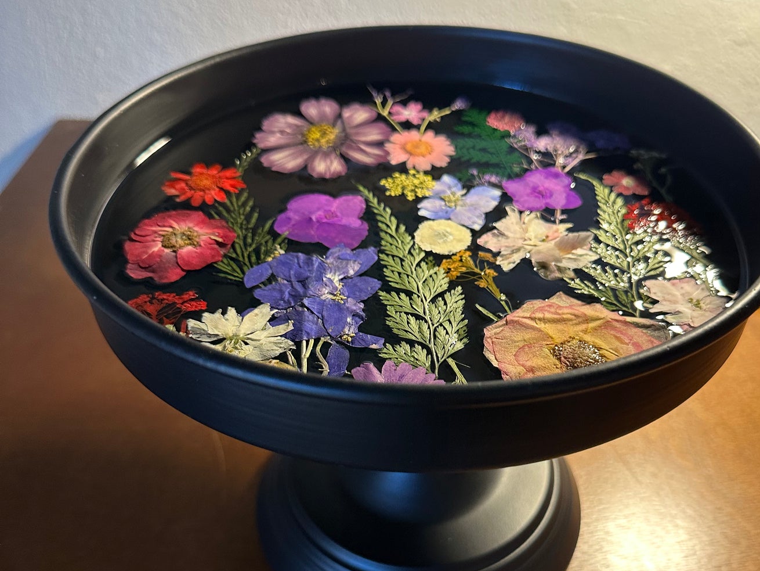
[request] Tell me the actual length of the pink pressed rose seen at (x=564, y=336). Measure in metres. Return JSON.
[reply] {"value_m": 0.064}
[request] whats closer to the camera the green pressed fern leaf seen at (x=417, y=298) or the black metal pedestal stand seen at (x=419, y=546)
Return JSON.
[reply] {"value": "green pressed fern leaf"}
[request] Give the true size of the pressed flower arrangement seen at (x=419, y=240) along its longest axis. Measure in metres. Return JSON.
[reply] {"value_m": 0.246}
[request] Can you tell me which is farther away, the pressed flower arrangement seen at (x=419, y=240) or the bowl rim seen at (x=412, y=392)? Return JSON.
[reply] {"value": "pressed flower arrangement"}
